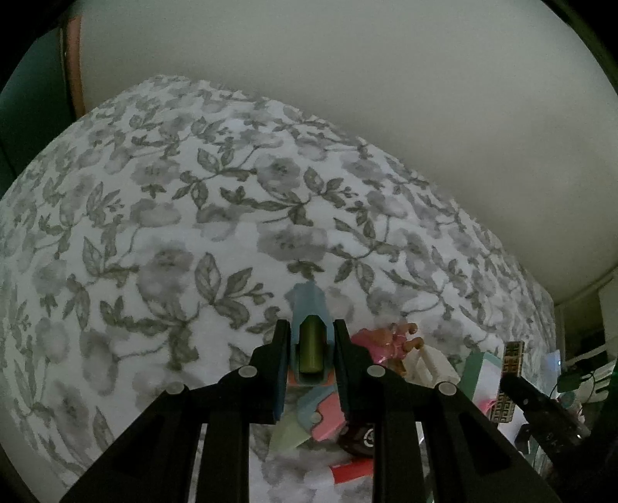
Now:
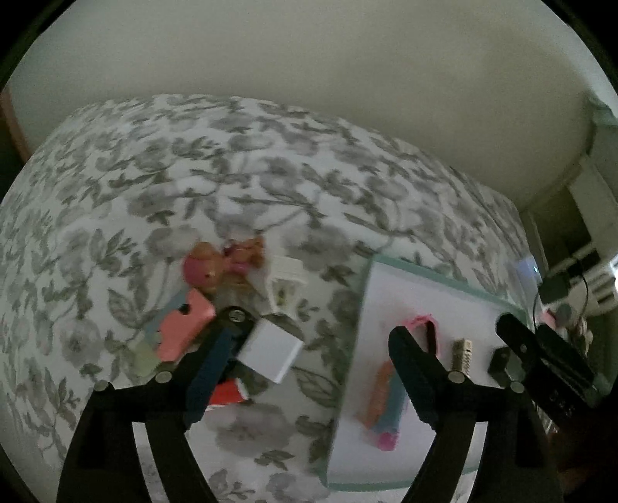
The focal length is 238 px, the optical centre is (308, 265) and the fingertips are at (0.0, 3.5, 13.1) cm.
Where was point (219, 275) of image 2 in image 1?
[388, 359]
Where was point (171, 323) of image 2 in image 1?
[330, 406]
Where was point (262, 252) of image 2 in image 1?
[422, 343]
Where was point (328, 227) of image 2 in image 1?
[454, 320]
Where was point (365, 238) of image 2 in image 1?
[472, 332]
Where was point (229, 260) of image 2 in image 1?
[397, 347]
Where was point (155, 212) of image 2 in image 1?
[297, 260]
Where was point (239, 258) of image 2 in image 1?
[406, 347]
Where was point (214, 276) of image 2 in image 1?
[387, 362]
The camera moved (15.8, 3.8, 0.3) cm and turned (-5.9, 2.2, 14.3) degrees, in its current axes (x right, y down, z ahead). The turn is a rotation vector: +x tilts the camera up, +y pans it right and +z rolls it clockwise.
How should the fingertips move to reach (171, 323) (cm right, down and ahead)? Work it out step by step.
In image 1: (330, 406)
Lens distortion: too large to triangulate
Depth by eye ≈ 17.8 cm
Right of the camera ≈ -11.9 cm
Down from the camera ≈ 5.0 cm
Offset = (right, down, depth) - fingertips = (-11.9, 5.0, 17.8) - (0.0, 3.5, 13.1) = (-11.9, 1.5, 4.7) cm
If I closed now, would that point be between the fingertips? no
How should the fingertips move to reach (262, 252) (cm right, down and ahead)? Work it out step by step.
In image 1: (422, 343)
Lens distortion: too large to triangulate
Depth by eye ≈ 22.6 cm
Right of the camera = (x - centre x) · depth / focal length = (262 - 308) · 22.6 / 238 = -4.4 cm
Down from the camera = (y - centre y) · depth / focal length = (252 - 265) · 22.6 / 238 = -1.2 cm
Offset = (right, down, depth) - fingertips = (-4.4, -1.2, 22.6) - (0.0, 3.5, 13.1) = (-4.4, -4.7, 9.5) cm
If I closed now, would that point be between the fingertips? no
